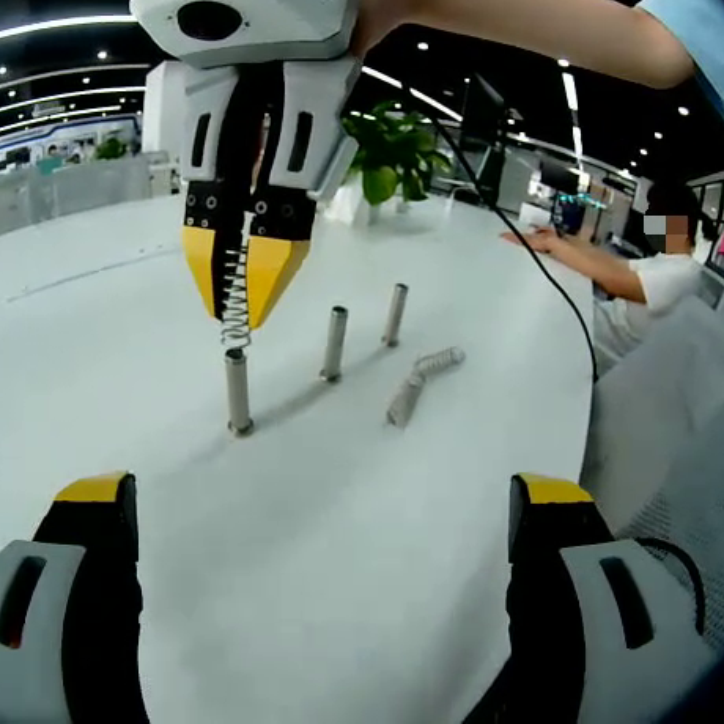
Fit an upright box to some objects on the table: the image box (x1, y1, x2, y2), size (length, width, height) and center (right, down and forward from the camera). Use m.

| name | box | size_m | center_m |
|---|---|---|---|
| metal post | [225, 348, 253, 436] | [0.012, 0.008, 0.057] | [-0.068, 0.022, 0.176] |

